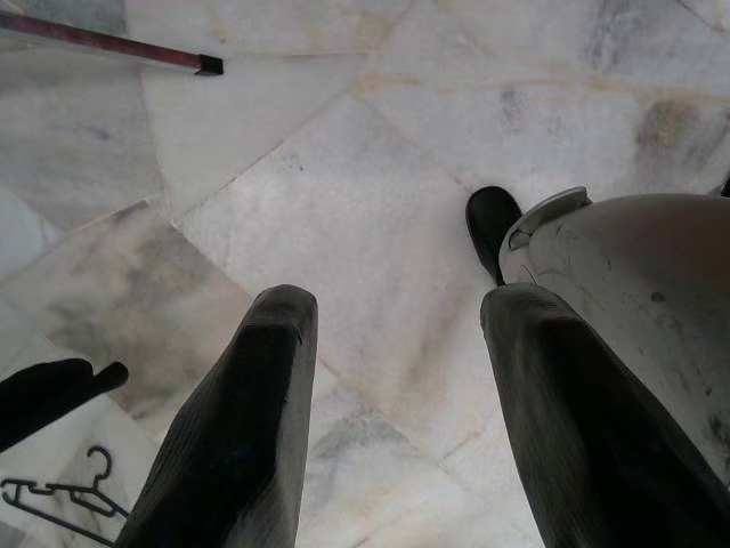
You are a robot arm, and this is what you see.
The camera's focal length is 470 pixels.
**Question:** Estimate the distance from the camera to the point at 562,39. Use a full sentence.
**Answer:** Along the camera's viewing axis, the point at 562,39 is 562 mm out.

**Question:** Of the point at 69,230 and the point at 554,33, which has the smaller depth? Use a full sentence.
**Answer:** Comparing the point at 69,230 and the point at 554,33, the smaller distance from the camera belongs to the point at 554,33.

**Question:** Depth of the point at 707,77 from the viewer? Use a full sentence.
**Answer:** The distance between the lens and the point at 707,77 is 552 mm.

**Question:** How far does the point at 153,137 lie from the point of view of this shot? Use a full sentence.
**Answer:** The estimated depth of the point at 153,137 from the camera is 646 mm.

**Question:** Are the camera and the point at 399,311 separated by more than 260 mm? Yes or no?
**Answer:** yes

